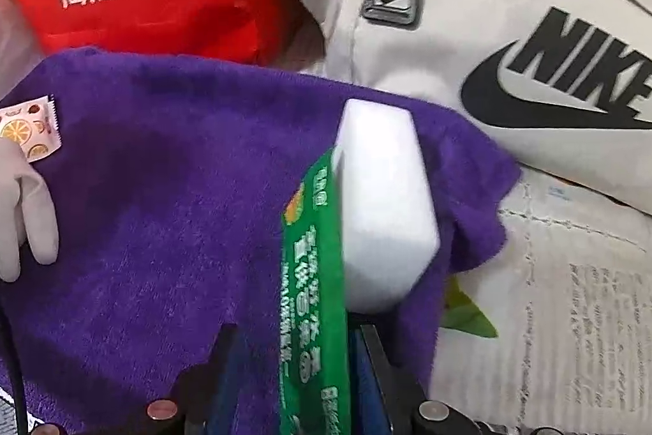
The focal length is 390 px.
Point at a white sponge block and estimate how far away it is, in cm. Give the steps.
Location: (386, 198)
Opposite edges: (340, 207), (433, 200)
Size in pixels = √((433 - 340)² + (207 - 200)²) = 93 px
Physical size ≈ 3.4 cm
Depth = focal length × physical size / size in pixels = 390 × 3.4 / 93 = 14.3 cm
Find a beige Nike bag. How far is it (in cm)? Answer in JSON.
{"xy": [545, 13], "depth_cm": 14.3}
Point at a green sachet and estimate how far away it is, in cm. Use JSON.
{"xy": [312, 313], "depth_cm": 13.3}
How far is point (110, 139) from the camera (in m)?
0.24
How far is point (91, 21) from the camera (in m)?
0.24
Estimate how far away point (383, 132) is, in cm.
15.4
